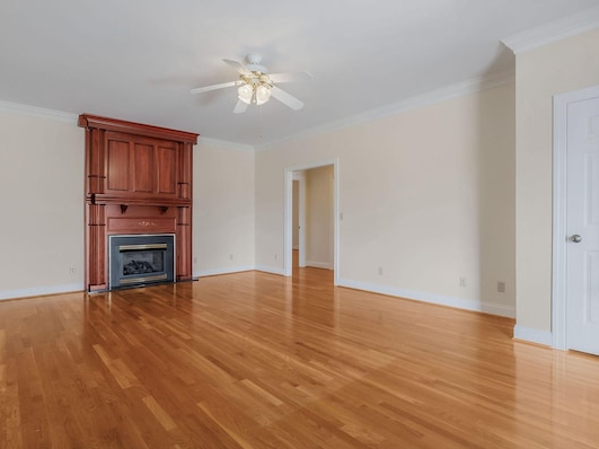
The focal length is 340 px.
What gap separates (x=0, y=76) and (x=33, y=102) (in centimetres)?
87

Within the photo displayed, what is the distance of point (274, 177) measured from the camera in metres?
6.74

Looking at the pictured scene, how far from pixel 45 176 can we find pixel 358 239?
4.68 meters

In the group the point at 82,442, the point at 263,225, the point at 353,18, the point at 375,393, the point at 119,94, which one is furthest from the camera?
the point at 263,225

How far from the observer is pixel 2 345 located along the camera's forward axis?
2.85 meters

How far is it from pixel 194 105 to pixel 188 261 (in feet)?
9.06

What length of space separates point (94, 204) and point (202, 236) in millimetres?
1970

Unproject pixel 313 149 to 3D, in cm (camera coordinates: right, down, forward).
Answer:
(23, -132, 592)

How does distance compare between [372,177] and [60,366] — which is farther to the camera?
[372,177]

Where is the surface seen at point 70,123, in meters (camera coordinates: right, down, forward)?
(-3.43, -1.51, 4.94)

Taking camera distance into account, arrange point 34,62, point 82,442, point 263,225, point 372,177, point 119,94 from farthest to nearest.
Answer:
point 263,225 > point 372,177 > point 119,94 > point 34,62 > point 82,442

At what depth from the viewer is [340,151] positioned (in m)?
5.46

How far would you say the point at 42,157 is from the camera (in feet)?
15.5

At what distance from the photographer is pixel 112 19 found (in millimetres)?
2590

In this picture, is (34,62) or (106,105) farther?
(106,105)

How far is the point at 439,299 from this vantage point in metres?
4.29

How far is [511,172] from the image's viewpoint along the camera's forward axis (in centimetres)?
370

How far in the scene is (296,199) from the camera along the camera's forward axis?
31.3 feet

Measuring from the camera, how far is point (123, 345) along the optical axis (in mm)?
2855

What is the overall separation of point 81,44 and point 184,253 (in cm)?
368

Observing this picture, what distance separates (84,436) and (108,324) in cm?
200

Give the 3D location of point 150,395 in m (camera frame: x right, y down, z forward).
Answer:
(-0.92, 1.05, 2.05)

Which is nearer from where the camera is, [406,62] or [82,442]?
[82,442]
